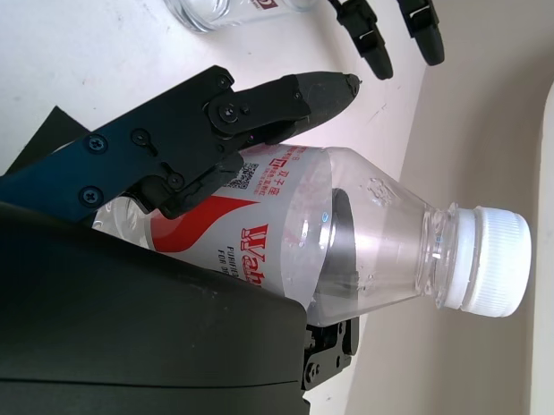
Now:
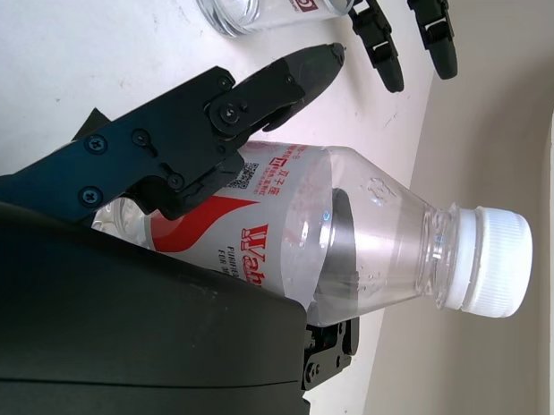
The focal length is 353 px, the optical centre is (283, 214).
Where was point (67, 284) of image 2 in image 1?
on the gripper
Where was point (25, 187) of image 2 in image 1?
on the gripper
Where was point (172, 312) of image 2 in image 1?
on the gripper
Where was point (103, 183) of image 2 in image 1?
on the gripper
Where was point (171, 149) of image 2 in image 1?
on the gripper
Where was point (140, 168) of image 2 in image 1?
on the gripper
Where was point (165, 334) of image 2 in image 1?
on the gripper
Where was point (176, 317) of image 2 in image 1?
on the gripper
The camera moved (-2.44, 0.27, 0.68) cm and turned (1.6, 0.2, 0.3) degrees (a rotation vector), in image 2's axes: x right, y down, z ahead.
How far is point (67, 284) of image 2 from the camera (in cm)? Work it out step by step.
In image 1: it moves with the camera, so can't triangulate
Depth by eye ~ 5.1 cm
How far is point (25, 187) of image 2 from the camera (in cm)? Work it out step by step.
In image 1: it moves with the camera, so can't triangulate
Depth by eye ~ 6.2 cm
